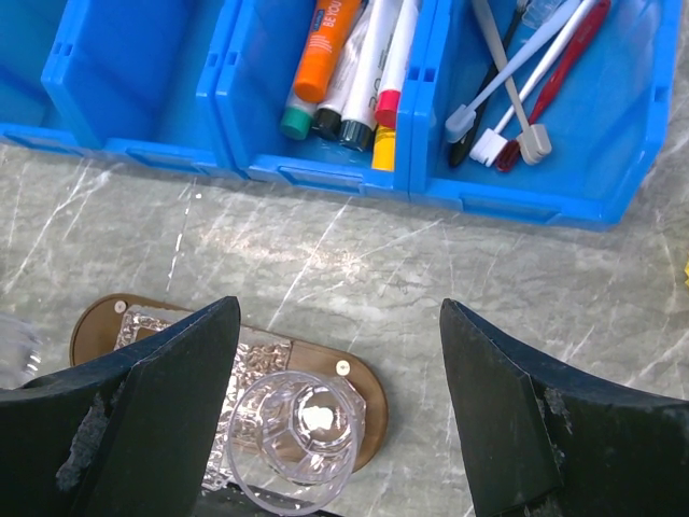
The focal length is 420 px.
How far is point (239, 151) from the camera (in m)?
0.354
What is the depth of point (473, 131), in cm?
37.3
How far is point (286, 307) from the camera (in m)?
0.394
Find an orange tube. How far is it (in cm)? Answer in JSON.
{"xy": [312, 85], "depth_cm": 36.5}
